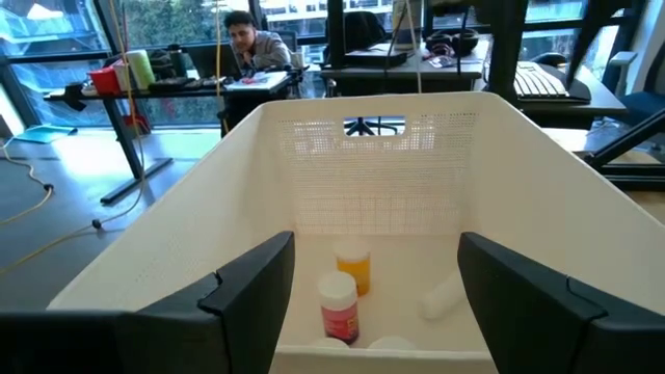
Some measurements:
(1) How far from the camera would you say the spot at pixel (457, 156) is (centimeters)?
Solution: That's 42.1 centimeters.
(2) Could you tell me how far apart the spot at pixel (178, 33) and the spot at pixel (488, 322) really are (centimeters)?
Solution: I'd say 380.3 centimeters.
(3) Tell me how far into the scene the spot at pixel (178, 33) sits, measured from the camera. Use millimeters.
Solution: About 3201 millimeters from the camera.
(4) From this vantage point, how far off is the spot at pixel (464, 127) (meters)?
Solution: It's roughly 0.404 meters from the lens.
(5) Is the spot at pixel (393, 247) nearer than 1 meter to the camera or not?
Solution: yes
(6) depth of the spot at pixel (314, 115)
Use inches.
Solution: Its depth is about 16.6 inches.
